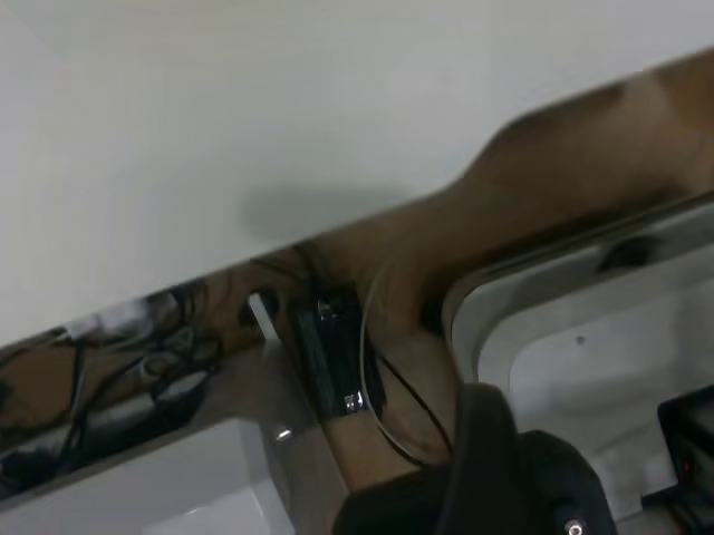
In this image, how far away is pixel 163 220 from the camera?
1.270ft

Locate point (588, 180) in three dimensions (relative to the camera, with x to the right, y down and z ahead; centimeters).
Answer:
(41.5, -17.8, 127.5)

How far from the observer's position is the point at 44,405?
1289 millimetres

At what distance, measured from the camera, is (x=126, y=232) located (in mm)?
387

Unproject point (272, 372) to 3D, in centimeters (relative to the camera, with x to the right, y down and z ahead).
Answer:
(-15.8, 16.8, 117.9)

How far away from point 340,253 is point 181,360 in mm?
362

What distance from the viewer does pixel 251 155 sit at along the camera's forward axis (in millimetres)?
383

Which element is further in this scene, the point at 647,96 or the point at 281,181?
the point at 647,96

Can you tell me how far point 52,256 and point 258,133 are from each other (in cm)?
13.6

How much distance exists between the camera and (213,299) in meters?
1.272

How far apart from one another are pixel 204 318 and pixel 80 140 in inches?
36.43

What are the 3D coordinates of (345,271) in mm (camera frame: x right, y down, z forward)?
(-36, -8, 1277)

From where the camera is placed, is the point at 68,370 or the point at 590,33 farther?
the point at 68,370

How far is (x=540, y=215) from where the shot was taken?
1.279m

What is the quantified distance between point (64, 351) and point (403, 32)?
3.611ft

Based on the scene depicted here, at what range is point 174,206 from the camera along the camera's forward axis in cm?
38.6

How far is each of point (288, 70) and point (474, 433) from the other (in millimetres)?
309

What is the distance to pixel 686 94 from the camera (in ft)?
4.123

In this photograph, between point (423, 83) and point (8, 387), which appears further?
point (8, 387)

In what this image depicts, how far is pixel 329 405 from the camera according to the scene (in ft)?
4.327

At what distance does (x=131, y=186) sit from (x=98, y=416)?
1.036 meters
